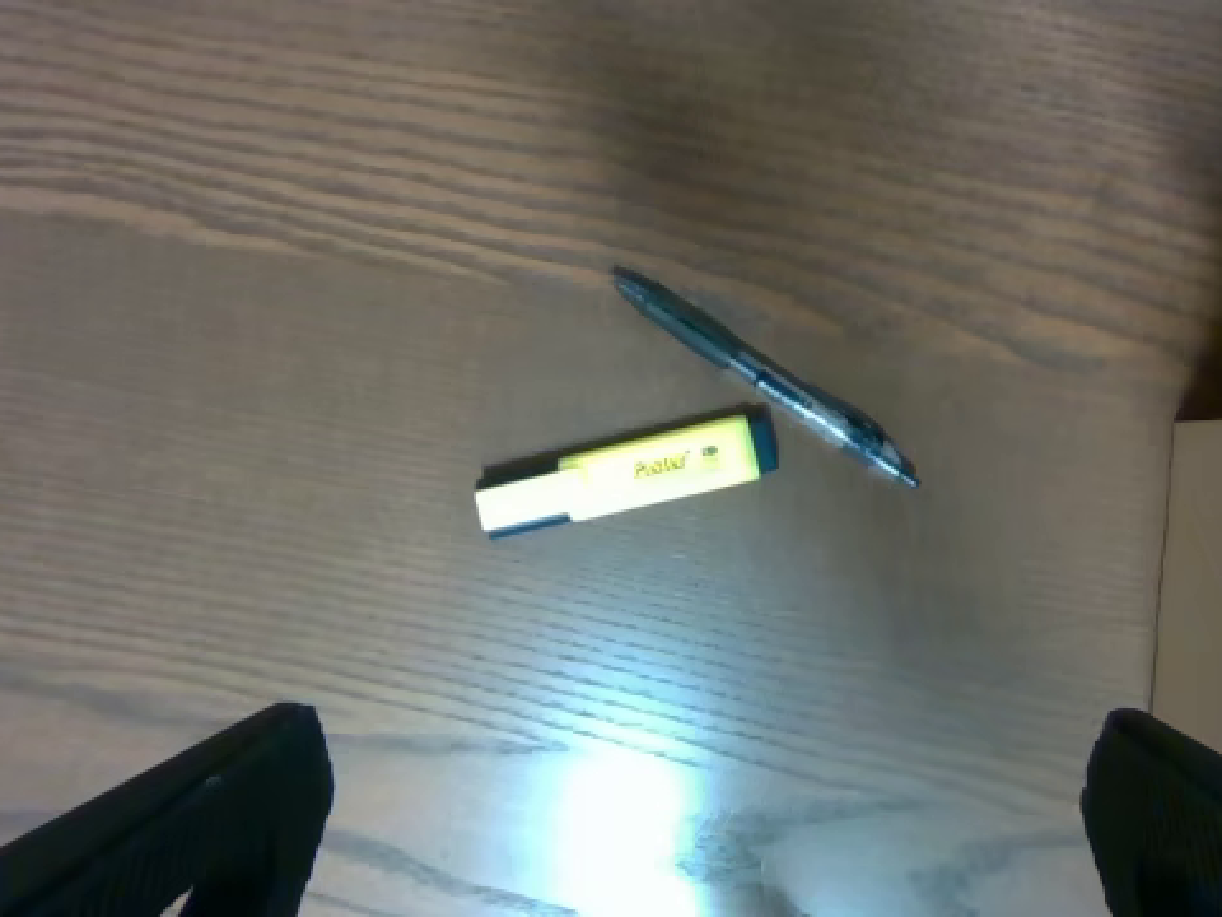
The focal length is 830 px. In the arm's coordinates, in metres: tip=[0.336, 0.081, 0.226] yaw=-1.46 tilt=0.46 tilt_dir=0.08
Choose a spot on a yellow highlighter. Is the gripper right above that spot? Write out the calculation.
Yellow highlighter: pixel (579, 485)
Going straight down, the gripper lands at: (689, 547)
Offset right in the picture ~ -0.041 m
Offset up in the picture ~ 0.026 m
Picture right, in the arm's axes = (cos(yaw), sin(yaw)) = (cos(-1.46), sin(-1.46)) = (0.111, -0.994)
Picture up, in the arm's axes = (-sin(yaw), cos(yaw)) = (0.994, 0.111)
Move = offset right * picture right + offset up * picture up = -0.041 * (0.111, -0.994) + 0.026 * (0.994, 0.111) = (0.021, 0.044) m
Target = tip + move = (0.336, 0.081) + (0.021, 0.044) = (0.357, 0.125) m
Length of the move = sqrt(0.021**2 + 0.044**2) = 0.049 m
Lined up (within 0.02 m)? 0.049 >= 0.02, so no
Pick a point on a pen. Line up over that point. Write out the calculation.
Pen: pixel (828, 416)
Going straight down, the gripper lands at: (689, 547)
Offset right in the picture ~ 0.054 m
Offset up in the picture ~ 0.053 m
Picture right, in the arm's axes = (cos(yaw), sin(yaw)) = (cos(-1.46), sin(-1.46)) = (0.111, -0.994)
Picture up, in the arm's axes = (-sin(yaw), cos(yaw)) = (0.994, 0.111)
Move = offset right * picture right + offset up * picture up = 0.054 * (0.111, -0.994) + 0.053 * (0.994, 0.111) = (0.059, -0.048) m
Target = tip + move = (0.336, 0.081) + (0.059, -0.048) = (0.395, 0.033) m
Length of the move = sqrt(0.059**2 + (-0.048)**2) = 0.076 m
Lined up before moving (within 0.02 m)? 0.076 >= 0.02, so no
